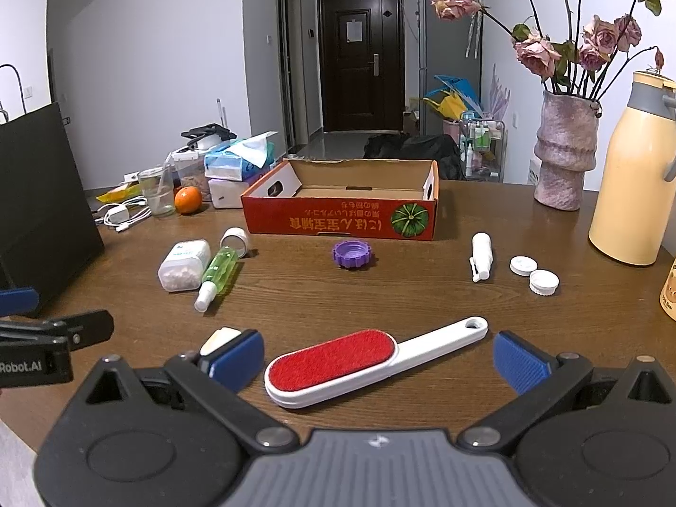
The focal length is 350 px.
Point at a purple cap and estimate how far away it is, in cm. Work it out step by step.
Position in the image: (353, 254)
Edge pixels: (332, 255), (372, 253)
Size in pixels = √((372 − 332)² + (255 − 253)²) = 40 px
Real size ≈ 5.7 cm
Distance = focal length × real size ÷ size in pixels = 350 × 5.7 ÷ 40 = 49.9 cm
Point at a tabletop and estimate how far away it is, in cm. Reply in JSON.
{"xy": [427, 287], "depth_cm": 46.8}
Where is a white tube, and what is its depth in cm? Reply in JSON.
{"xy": [481, 257], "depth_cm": 48.9}
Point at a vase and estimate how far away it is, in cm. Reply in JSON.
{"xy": [564, 157], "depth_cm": 62.1}
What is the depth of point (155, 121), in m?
2.770
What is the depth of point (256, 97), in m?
2.855
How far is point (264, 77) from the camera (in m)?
2.975
